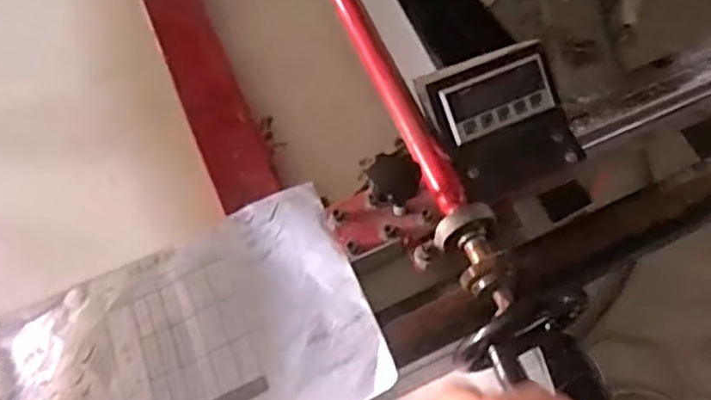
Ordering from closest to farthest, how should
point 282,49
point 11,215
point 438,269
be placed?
point 438,269, point 11,215, point 282,49

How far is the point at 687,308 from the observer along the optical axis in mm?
1443

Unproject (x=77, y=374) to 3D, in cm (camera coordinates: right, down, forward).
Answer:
(-22.1, 14.5, 61.4)

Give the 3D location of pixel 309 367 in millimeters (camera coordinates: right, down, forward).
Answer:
(-34, 139, 573)

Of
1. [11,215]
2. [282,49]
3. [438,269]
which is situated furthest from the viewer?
[282,49]

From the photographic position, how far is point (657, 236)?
0.599 m

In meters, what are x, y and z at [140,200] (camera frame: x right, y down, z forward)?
(-0.202, 0.002, 0.719)

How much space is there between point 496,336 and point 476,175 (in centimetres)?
18.3

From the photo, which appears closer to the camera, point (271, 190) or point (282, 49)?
point (271, 190)

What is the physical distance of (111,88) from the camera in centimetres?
73.6

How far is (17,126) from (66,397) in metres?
0.281

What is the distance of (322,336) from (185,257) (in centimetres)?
15.4

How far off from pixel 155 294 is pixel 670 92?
0.545 meters

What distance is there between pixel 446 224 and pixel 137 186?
0.325m

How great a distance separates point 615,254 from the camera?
0.603 metres

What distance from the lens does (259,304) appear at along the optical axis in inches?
23.96

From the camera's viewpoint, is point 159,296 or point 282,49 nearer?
point 159,296

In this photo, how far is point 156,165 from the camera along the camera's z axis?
71.9cm

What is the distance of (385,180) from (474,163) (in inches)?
4.40

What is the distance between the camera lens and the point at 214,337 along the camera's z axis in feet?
1.984

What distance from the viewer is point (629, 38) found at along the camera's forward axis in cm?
171.9

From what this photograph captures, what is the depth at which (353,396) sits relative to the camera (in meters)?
0.561

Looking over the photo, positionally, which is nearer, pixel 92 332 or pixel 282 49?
pixel 92 332
